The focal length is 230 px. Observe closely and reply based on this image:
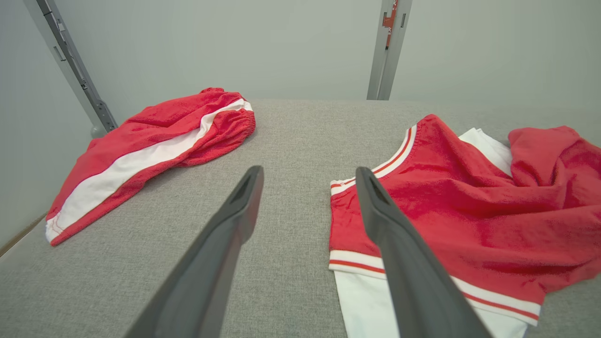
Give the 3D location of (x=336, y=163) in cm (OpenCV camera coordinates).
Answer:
(4.8, 0.2, 29.5)

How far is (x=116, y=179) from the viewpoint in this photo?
0.253 m

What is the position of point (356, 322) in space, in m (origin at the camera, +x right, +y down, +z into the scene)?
(0.043, 0.121, 0.169)

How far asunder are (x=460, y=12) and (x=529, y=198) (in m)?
0.649

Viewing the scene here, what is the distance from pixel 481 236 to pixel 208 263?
244 millimetres

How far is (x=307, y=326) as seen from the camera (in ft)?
0.557

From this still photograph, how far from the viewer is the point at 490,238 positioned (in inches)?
7.86

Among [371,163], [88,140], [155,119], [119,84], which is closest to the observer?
[371,163]

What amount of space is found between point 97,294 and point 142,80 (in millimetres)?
803

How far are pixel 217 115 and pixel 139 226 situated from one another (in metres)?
0.166

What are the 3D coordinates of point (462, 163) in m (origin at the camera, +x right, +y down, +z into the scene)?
(0.182, 0.001, 0.252)

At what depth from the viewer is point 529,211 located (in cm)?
19.6

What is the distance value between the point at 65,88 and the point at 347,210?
75.0cm

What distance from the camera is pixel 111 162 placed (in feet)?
0.870

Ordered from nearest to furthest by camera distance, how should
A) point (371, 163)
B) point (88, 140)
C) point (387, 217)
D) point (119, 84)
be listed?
point (387, 217)
point (371, 163)
point (88, 140)
point (119, 84)

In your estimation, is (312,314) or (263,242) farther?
(263,242)

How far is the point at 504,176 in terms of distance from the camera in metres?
0.250

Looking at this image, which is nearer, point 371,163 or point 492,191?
point 492,191

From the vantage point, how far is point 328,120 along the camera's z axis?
0.386 m

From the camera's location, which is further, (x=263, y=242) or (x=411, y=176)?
(x=411, y=176)

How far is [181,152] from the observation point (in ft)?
0.966

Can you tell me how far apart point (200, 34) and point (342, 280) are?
0.765 meters

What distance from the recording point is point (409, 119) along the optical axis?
1.283ft
